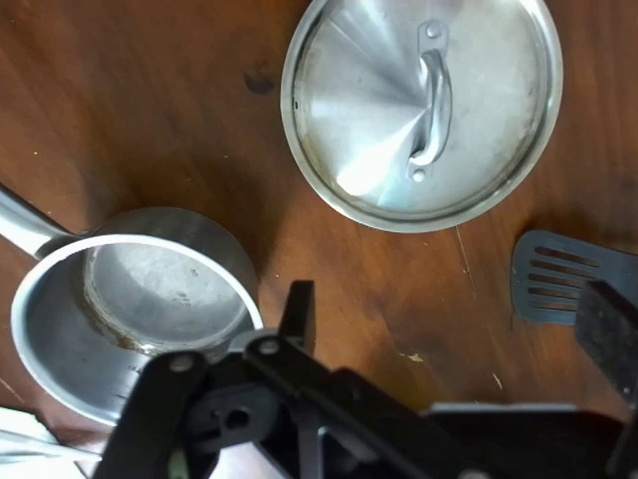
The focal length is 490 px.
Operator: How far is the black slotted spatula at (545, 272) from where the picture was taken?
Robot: 39.7 cm.
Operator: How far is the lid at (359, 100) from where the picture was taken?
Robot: 33.8 cm.
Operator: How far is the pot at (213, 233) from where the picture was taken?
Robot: 34.9 cm.
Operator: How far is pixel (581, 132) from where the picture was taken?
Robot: 35.0 cm.
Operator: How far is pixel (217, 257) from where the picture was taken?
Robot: 30.5 cm.
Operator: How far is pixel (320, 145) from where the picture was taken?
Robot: 35.2 cm.
